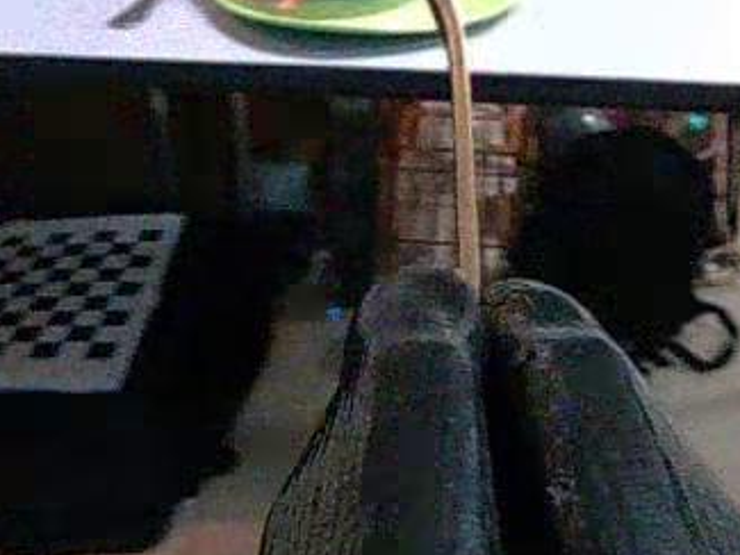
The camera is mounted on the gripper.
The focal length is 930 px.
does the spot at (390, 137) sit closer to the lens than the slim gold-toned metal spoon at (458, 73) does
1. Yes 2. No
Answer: 2
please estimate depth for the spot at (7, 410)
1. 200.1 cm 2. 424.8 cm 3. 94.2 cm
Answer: 3
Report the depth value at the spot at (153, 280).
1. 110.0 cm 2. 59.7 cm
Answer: 1
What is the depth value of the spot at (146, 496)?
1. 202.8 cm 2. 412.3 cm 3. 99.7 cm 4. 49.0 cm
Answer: 3
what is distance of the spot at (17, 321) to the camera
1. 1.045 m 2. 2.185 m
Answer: 1
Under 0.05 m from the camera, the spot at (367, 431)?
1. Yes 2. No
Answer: 2
